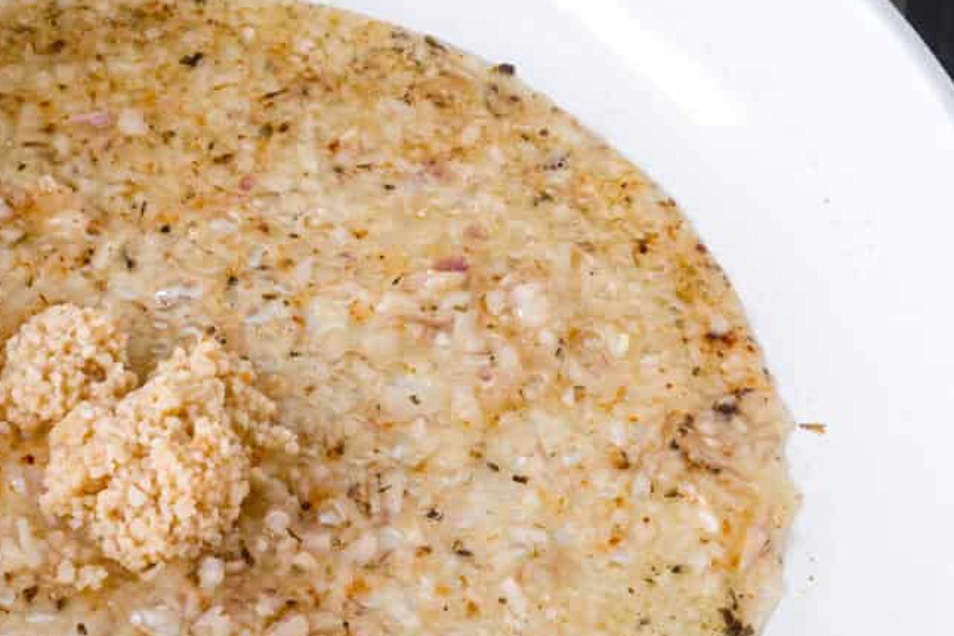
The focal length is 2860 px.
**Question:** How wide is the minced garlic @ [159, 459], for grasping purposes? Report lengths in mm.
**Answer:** 36 millimeters

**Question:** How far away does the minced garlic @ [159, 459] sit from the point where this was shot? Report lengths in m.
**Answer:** 0.448 meters

